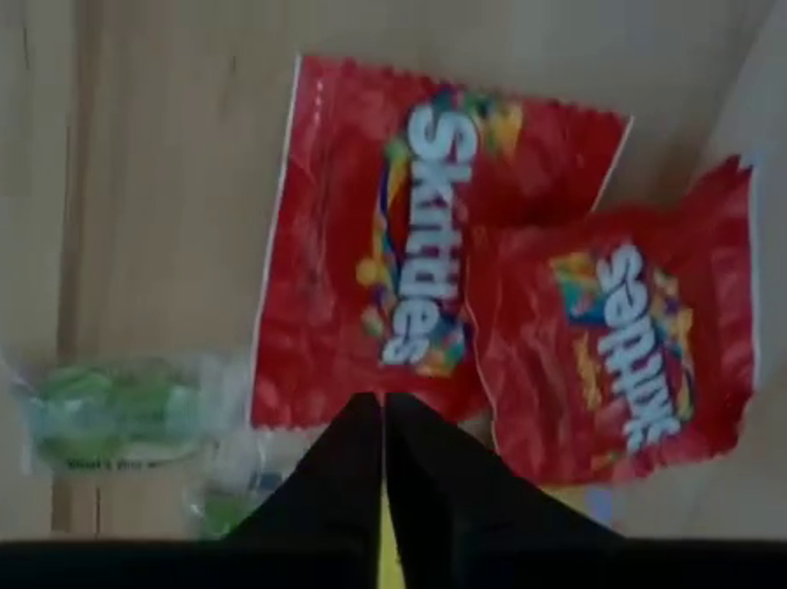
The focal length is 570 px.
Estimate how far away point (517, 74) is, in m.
0.119
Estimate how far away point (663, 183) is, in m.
0.129
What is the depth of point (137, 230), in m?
0.126
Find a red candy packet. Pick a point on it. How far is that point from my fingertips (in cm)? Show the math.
Where the fingertips would meet: at (374, 420), depth ≈ 11.0 cm
Red candy packet: at (610, 300), depth ≈ 12.2 cm
Ahead = object depth - fingertip depth = 12.2 - 11.0 = 1.2 cm
Right of the fingertips ≈ 5.3 cm
Down from the fingertips ≈ -2.4 cm
Straight-line distance = √(ahead² + right² + down²) = √(1.2² + 5.3² + (-2.4)²) = 5.9 cm
